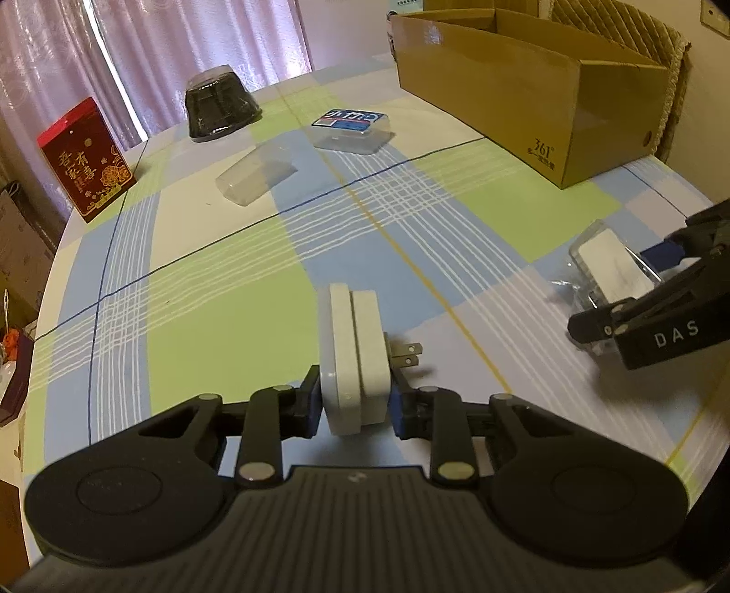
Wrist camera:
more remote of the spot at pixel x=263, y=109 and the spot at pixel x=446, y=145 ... the spot at pixel x=263, y=109
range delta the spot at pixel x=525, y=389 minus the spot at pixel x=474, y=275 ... -2 in
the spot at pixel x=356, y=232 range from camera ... 11 in
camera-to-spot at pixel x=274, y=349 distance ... 9 in
